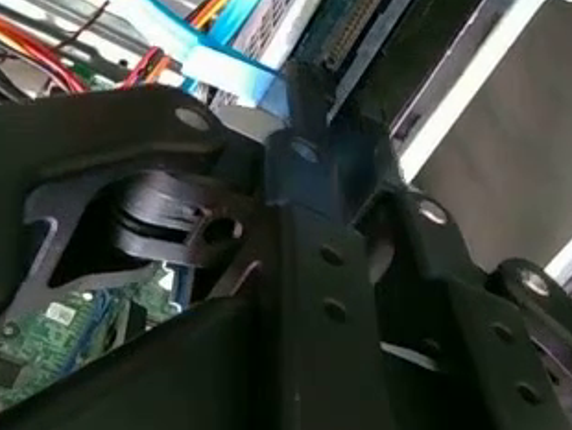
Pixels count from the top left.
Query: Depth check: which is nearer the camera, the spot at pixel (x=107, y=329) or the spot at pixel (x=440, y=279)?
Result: spot at pixel (x=440, y=279)
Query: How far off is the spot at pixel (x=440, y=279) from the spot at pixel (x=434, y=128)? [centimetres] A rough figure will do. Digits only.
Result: 7
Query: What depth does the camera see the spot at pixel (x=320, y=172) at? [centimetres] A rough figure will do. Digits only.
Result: 12
